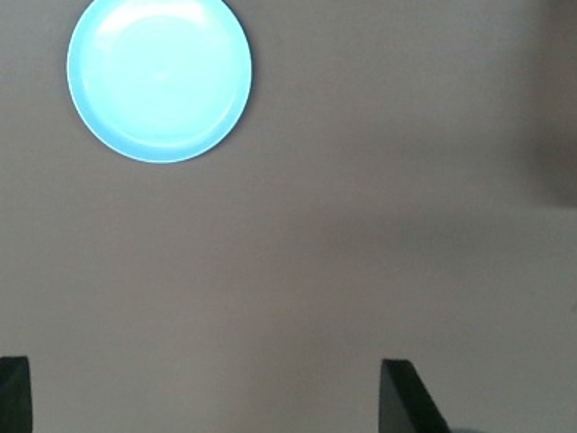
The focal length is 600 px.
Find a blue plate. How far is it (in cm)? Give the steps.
Pixel: (156, 55)
Opposite edges: (68, 69), (250, 69)
Size in pixels = 250 - 68 = 182 px
Real size ≈ 18.5 cm
Distance = focal length * real size / size in pixels = 600 * 18.5 / 182 = 61.0 cm
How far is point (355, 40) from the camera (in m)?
0.598
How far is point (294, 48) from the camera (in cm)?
60.2
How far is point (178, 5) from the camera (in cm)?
59.1
